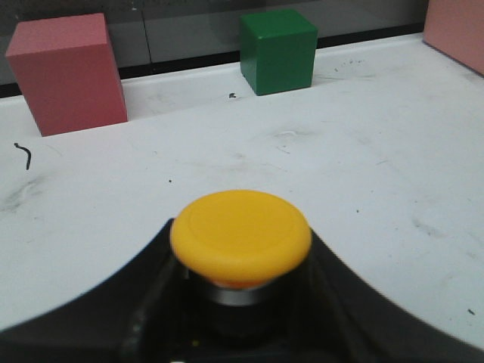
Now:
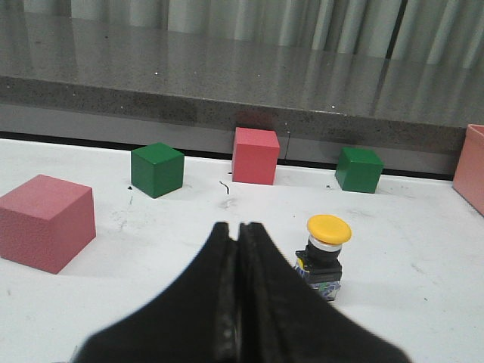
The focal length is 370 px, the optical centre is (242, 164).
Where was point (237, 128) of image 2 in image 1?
[19, 25]
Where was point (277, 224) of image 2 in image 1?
[134, 212]
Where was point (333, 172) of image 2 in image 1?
[238, 66]
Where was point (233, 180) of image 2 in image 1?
[42, 133]
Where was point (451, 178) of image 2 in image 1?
[421, 28]
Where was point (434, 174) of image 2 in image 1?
[393, 28]
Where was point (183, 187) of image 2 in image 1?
out of view
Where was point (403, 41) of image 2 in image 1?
out of view
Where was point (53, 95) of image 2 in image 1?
out of view
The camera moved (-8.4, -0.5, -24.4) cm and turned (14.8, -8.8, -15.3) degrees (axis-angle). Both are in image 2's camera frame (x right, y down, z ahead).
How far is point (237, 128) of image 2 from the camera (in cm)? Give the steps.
Same point in image 1: (19, 25)
Lens distortion: small
With the camera's turn undone = (19, 25) rotated by (-14.8, 8.8, 15.3) degrees = (128, 92)
Shift in x = 128 − 237 = -109 px
Pixels from centre = 128 − 242 = -114 px
Depth = (focal length × move right − pixels from centre × move ahead) / shift = (370 × (-8.4) − (-114) × (-24.4)) / (-109) = (-3108 − 2781.6) / (-109) = -5889.6 / (-109) = 54.0 cm
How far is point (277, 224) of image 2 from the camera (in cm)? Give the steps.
Same point in image 1: (134, 212)
Lens distortion: small
With the camera's turn undone = (134, 212) rotated by (-14.8, 8.8, 15.3) degrees = (167, 286)
Shift in x = 167 − 277 = -110 px
Pixels from centre = 167 − 242 = -75 px
Depth = (focal length × move right − pixels from centre × move ahead) / shift = (370 × (-8.4) − (-75) × (-24.4)) / (-110) = (-3108 − 1830) / (-110) = -4938 / (-110) = 44.9 cm
